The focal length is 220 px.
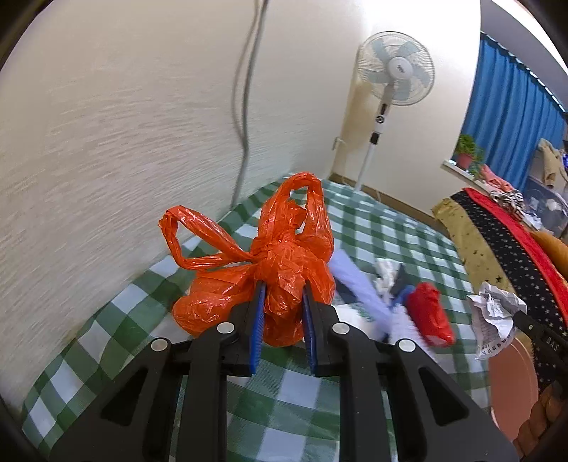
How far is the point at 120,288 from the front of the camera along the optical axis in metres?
0.174

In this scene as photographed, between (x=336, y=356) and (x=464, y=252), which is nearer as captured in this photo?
(x=336, y=356)

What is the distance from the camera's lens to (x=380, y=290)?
0.249 m

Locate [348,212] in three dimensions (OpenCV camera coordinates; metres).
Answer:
(0.138, -0.042, 0.451)

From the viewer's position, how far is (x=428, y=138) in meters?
1.142

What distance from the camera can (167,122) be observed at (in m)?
0.160

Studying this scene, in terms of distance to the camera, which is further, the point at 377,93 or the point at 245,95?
the point at 377,93

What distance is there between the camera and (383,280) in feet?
0.861

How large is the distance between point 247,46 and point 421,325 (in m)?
0.361

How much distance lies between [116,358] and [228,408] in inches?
3.93

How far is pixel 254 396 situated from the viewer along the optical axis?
138 mm

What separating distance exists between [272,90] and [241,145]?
0.358 feet

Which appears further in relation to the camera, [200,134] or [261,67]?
[261,67]

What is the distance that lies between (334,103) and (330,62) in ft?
0.919

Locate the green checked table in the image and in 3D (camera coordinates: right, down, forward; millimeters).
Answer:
(291, 402), at (6, 139, 140)

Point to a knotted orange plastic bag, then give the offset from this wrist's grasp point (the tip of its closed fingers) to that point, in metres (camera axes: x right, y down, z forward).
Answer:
(284, 259), offset (0.001, -0.020, -0.012)

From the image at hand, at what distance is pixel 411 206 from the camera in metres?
1.421

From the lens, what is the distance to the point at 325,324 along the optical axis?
80 mm

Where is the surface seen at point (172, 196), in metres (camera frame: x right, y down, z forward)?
(-0.119, -0.038, 0.210)
